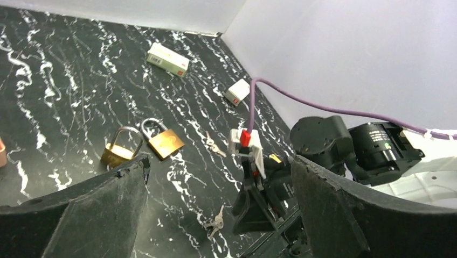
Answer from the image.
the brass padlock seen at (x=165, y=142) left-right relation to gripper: left
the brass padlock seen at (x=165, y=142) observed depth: 50.5 centimetres
